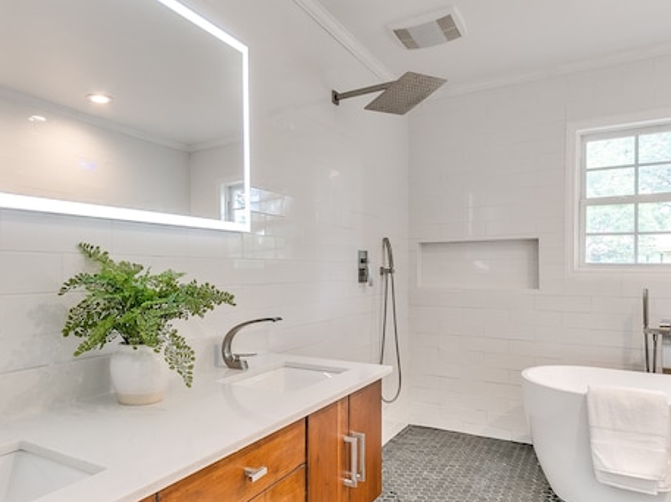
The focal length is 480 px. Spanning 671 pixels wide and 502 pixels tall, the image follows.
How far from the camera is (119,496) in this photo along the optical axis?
771 millimetres

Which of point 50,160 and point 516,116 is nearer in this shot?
point 50,160

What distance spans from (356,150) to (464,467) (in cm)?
209

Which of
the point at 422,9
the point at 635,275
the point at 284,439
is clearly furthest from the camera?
the point at 635,275

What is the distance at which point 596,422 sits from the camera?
2301 mm

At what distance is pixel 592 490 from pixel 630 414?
472 mm

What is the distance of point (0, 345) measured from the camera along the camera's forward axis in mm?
1152

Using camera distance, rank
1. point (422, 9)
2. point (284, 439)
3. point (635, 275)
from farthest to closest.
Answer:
point (635, 275) → point (422, 9) → point (284, 439)

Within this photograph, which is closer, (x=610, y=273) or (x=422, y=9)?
(x=422, y=9)

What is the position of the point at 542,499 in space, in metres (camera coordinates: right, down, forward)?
(1.10, 1.33, 2.57)

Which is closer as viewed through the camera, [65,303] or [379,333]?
[65,303]

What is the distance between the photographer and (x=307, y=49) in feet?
8.34

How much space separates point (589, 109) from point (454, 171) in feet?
3.08

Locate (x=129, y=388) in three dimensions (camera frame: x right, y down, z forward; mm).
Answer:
(-570, 380, 1275)

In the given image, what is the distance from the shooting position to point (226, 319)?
193 cm

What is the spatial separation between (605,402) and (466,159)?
6.50ft

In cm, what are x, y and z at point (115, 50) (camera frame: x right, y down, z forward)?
(-70, -63, 150)

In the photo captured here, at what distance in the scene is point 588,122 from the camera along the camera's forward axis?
3330 mm

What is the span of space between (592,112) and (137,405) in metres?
3.32

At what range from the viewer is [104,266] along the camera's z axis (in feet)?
4.46

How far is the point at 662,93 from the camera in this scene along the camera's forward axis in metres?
3.16

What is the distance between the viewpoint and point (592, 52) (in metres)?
3.21

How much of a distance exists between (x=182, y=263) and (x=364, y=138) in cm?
181
